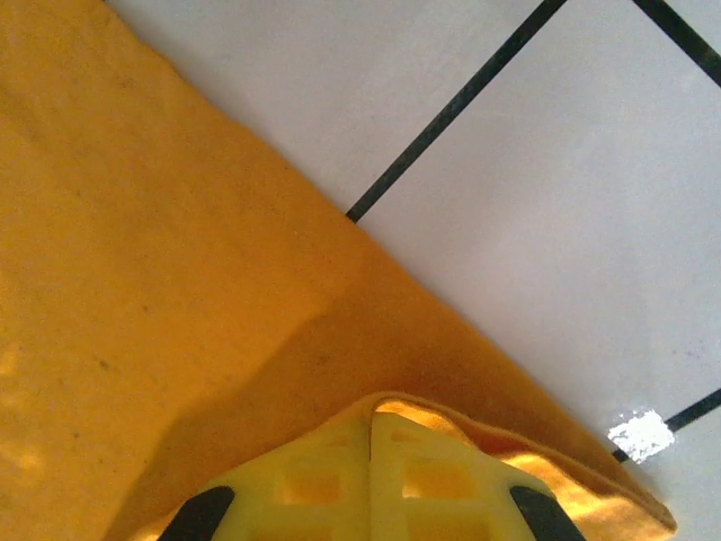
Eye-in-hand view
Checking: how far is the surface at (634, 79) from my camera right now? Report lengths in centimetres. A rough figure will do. about 10 cm
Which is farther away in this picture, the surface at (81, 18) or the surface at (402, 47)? the surface at (81, 18)
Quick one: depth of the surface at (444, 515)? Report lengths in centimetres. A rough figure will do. about 6 cm
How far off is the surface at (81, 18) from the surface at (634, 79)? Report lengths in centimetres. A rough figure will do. about 15 cm
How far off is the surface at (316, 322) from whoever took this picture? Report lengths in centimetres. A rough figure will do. about 14 cm
